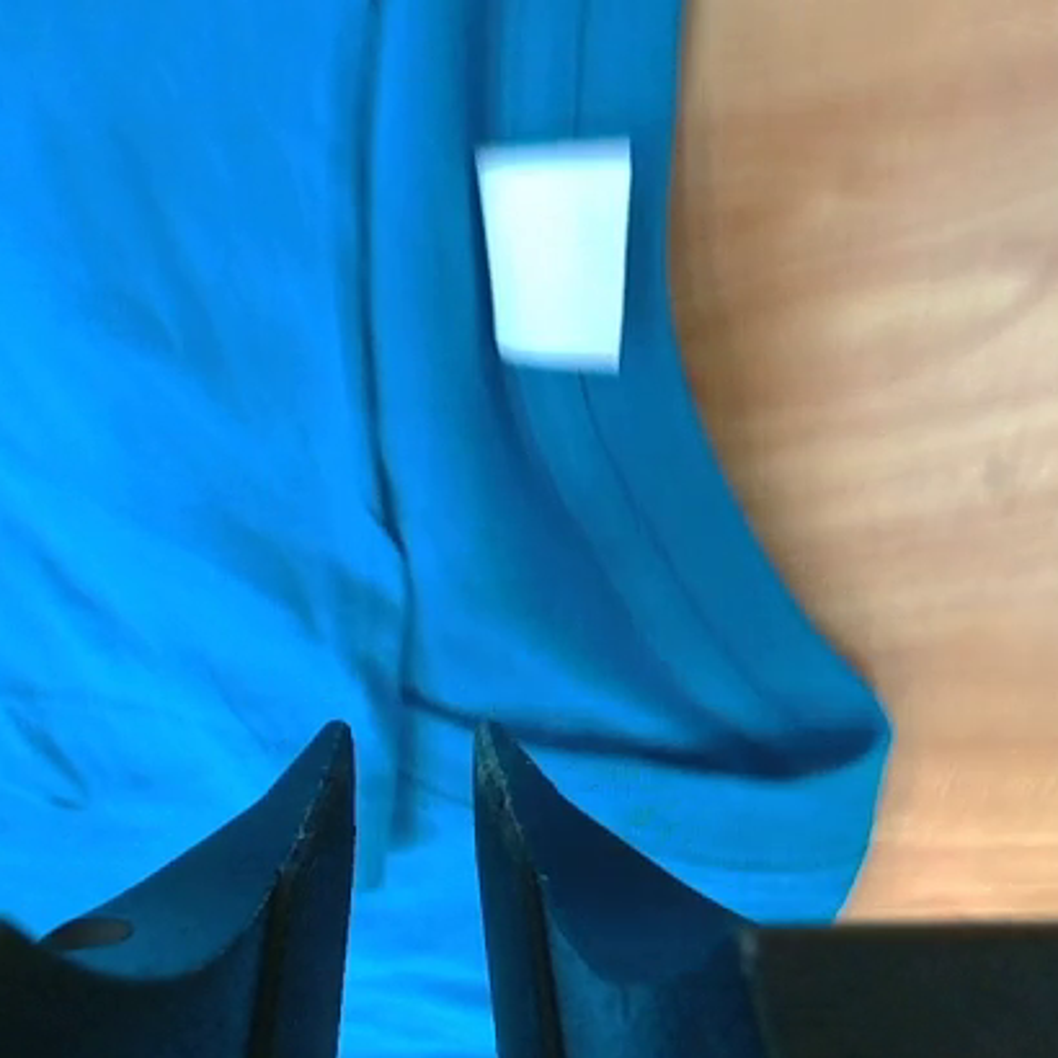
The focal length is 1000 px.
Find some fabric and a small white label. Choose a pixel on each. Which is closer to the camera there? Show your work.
Fabric: pixel (76, 439), depth ≈ 17.3 cm
Small white label: pixel (556, 194), depth ≈ 12.6 cm
Compare the depths: 12.6 < 17.3
Closer: small white label
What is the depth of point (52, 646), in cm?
19.5
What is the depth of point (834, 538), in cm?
14.3
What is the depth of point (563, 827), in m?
0.104
